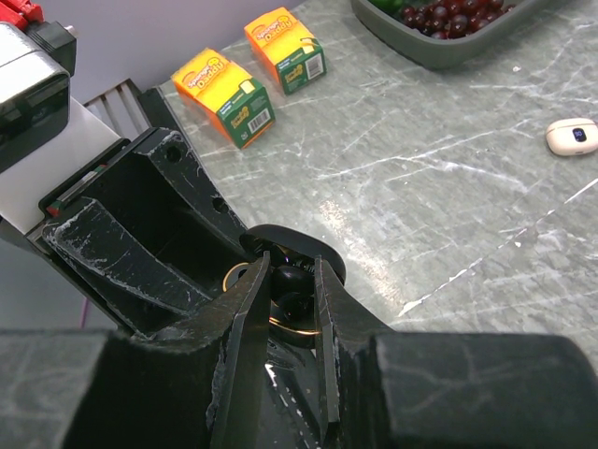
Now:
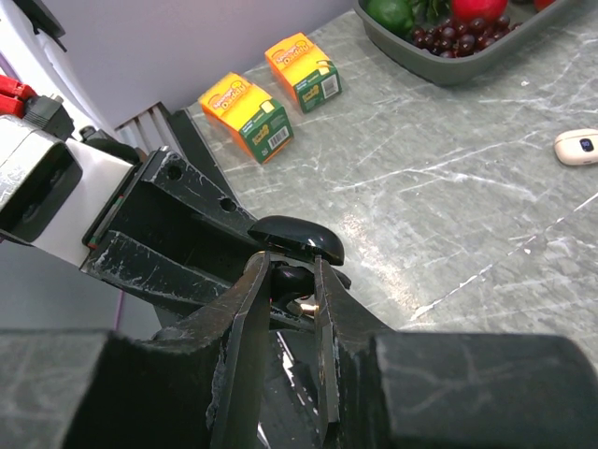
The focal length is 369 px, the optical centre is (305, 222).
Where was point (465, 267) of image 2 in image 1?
[455, 260]
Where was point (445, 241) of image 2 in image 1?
[434, 233]
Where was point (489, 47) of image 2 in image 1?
[482, 29]
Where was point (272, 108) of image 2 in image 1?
[252, 88]
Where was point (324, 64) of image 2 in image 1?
[308, 41]
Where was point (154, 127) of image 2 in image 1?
[123, 106]
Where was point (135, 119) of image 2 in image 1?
[102, 97]
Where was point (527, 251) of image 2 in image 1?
[517, 244]
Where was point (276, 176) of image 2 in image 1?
[256, 162]
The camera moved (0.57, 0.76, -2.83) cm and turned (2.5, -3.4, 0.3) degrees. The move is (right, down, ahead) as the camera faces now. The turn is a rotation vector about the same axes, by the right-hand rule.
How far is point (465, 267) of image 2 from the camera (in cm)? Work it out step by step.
Same point in image 1: (455, 260)
Lens distortion: small
Corrected for the turn = (455, 260) rotated by (-2.5, 3.4, -0.3) degrees = (482, 277)
Disparity in x = 482 - 465 = 17 px
Pixels from centre = 482 - 305 = 177 px
Depth = (focal length × move right - pixels from centre × move ahead) / disparity = (369 × 0.57 - 177 × (-2.83)) / 17 = (210.33 - (-500.91)) / 17 = 711.24 / 17 = 41.8 cm
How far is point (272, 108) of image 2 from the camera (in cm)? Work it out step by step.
Same point in image 1: (252, 88)
Lens distortion: small
Corrected for the turn = (252, 88) rotated by (-2.5, 3.4, -0.3) degrees = (274, 107)
Disparity in x = 274 - 272 = 2 px, too small to triangulate
Depth ≈ 51.1 cm
